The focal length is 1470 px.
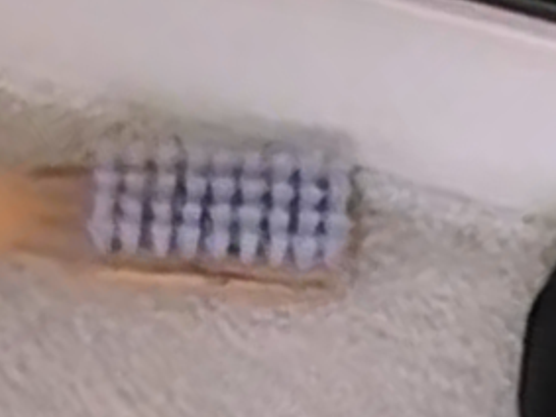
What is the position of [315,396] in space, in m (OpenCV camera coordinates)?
(0.010, 0.052, 0.407)

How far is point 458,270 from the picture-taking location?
1.395 feet

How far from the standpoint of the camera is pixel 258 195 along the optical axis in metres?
0.403

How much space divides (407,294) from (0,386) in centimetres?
11.9

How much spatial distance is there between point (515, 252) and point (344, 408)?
0.225 feet

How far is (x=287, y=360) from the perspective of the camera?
0.413 m

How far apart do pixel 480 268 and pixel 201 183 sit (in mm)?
86

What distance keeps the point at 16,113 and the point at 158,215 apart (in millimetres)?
80

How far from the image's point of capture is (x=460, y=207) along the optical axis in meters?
0.428

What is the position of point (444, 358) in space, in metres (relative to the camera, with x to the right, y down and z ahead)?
(0.047, 0.042, 0.412)

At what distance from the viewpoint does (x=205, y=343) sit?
1.362 feet

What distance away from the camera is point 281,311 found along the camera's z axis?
0.418 metres

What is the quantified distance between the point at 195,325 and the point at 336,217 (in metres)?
0.052

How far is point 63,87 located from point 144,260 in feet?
0.225

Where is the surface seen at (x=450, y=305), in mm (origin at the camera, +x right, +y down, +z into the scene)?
(50, 28, 419)

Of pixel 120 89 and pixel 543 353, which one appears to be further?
pixel 120 89

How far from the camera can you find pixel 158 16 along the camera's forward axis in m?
0.409

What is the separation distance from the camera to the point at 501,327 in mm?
415

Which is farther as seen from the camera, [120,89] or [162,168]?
[120,89]

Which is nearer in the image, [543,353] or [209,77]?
[543,353]

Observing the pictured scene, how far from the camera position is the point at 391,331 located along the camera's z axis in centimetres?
41.7
